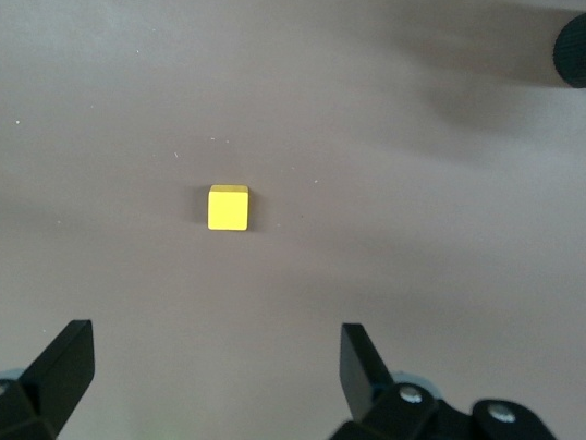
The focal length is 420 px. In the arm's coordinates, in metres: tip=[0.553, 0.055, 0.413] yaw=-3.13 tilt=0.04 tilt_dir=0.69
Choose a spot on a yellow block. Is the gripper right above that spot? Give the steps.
Yellow block: pixel (228, 200)
Where the gripper would land: (246, 181)
Error right in the picture ~ -0.022 m
Error up in the picture ~ -0.018 m
Picture right, in the arm's axes = (cos(yaw), sin(yaw)) = (cos(-3.13), sin(-3.13)) = (-1.000, -0.012)
Picture up, in the arm's axes = (-sin(yaw), cos(yaw)) = (0.012, -1.000)
Move = error right * picture right + error up * picture up = -0.022 * (-1.000, -0.012) + (-0.018) * (0.012, -1.000) = (0.022, 0.018) m
Target = tip + move = (0.553, 0.055) + (0.022, 0.018) = (0.575, 0.073) m
Distance to move = sqrt(0.022**2 + 0.018**2) = 0.028 m
Lined up (within 0.02 m)? 0.028 >= 0.02, so no
